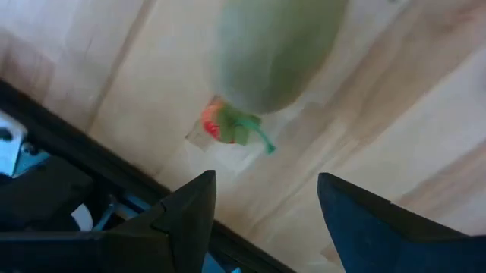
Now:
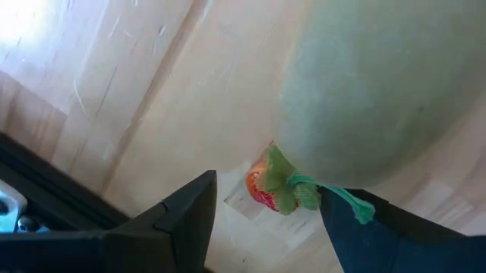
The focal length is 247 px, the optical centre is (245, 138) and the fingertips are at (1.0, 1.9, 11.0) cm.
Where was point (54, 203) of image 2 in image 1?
[49, 134]
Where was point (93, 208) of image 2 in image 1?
[82, 143]
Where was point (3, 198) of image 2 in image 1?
[7, 127]
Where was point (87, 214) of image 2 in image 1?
[77, 144]
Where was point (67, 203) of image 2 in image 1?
[60, 136]
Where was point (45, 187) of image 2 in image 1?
[41, 122]
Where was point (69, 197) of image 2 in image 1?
[61, 131]
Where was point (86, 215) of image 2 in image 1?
[75, 147]
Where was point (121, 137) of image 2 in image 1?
[102, 84]
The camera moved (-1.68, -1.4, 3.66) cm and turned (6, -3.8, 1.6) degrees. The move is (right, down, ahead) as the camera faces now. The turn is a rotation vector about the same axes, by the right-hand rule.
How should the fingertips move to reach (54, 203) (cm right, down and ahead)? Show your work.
Same point in image 1: (49, 134)
Lens distortion: small
Corrected for the turn = (49, 134) rotated by (-6, 3.8, -1.6) degrees = (74, 165)
Disparity in y = 165 - 203 = -38 px
Pixels from centre = 165 - 138 = 27 px
Depth = (focal length * move down - pixels from centre * move ahead) / disparity = (247 * (-1.4) - 27 * 3.66) / (-38) = (-345.8 - 98.82) / (-38) = -444.62 / (-38) = 11.7 cm
Right of the camera: about -9.2 cm
Down from the camera: about 3.1 cm
From the fingertips = (right, down, depth) - fingertips = (-9.2, 3.1, 11.7) - (1.0, 1.9, 11.0) = (-10.2, 1.2, 0.7) cm
Between the fingers? no
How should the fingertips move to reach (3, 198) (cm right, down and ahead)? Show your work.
Same point in image 1: (7, 127)
Lens distortion: small
Corrected for the turn = (7, 127) rotated by (-6, 3.8, -1.6) degrees = (36, 159)
Disparity in y = 159 - 198 = -39 px
Pixels from centre = 159 - 138 = 21 px
Depth = (focal length * move down - pixels from centre * move ahead) / disparity = (247 * (-1.4) - 21 * 3.66) / (-39) = (-345.8 - 76.86) / (-39) = -422.66 / (-39) = 10.8 cm
Right of the camera = (x - centre x) * depth / focal length = (3 - 245) * 10.8 / 247 = -10.6 cm
Down from the camera = (y - centre y) * depth / focal length = (198 - 138) * 10.8 / 247 = 2.6 cm
From the fingertips = (right, down, depth) - fingertips = (-10.6, 2.6, 10.8) - (1.0, 1.9, 11.0) = (-11.6, 0.7, -0.2) cm
Between the fingers? no
